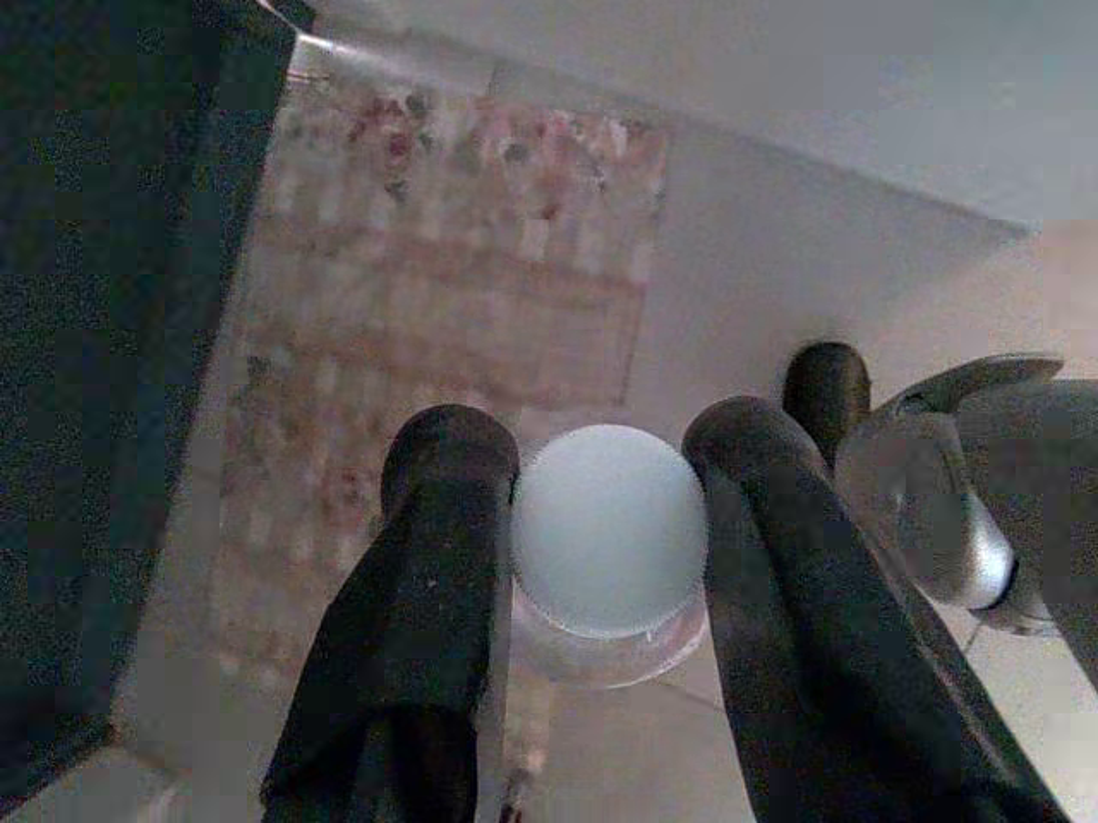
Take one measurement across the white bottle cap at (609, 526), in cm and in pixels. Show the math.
Actual size: about 2.7 cm
Edge pixels: (609, 426), (609, 638)
Apparent size = 638 - 426 = 212 px
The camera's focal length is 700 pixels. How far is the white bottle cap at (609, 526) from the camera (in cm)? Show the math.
Depth = focal length * actual size / apparent size = 700 * 2.7 / 212 = 8.9 cm
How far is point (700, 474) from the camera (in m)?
0.093
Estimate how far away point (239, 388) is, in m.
0.713
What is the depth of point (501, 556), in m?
0.075
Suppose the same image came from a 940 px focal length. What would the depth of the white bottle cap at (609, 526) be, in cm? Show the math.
Depth = focal length * actual size / apparent size = 940 * 2.7 / 212 = 12.0 cm
